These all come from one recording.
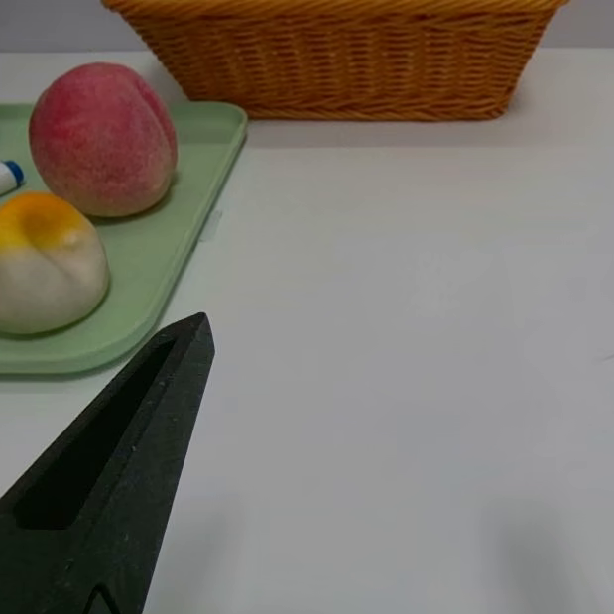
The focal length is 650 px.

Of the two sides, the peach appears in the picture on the left.
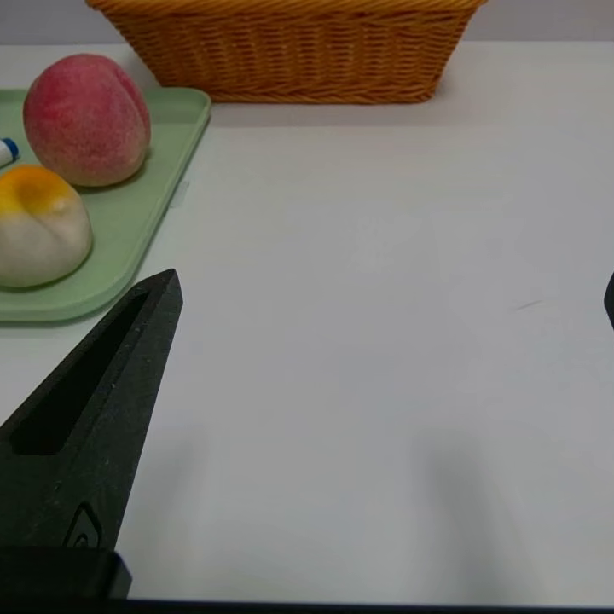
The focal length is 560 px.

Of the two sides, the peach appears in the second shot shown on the left.
